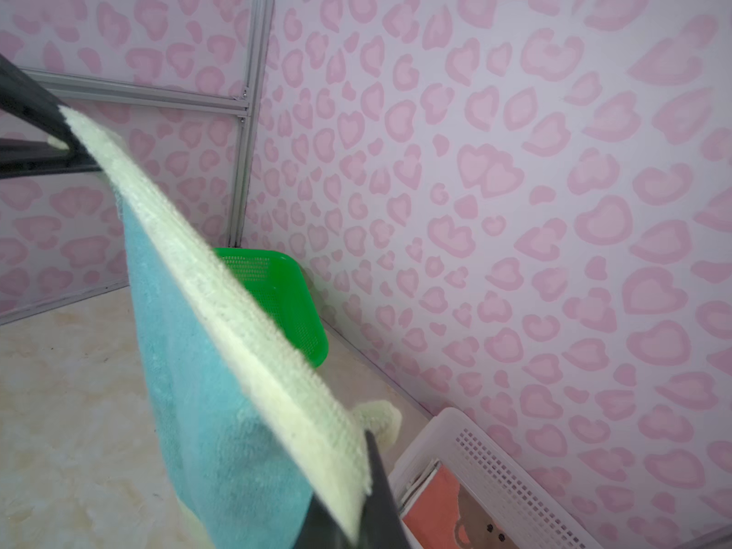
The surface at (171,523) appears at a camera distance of 425 mm.
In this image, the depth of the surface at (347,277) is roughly 792 mm.
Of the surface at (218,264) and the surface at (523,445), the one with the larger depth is the surface at (523,445).
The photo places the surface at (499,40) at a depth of 507 mm.
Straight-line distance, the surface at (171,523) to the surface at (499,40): 848 mm.
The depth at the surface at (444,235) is 634 mm.
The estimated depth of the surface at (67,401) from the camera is 484 mm.
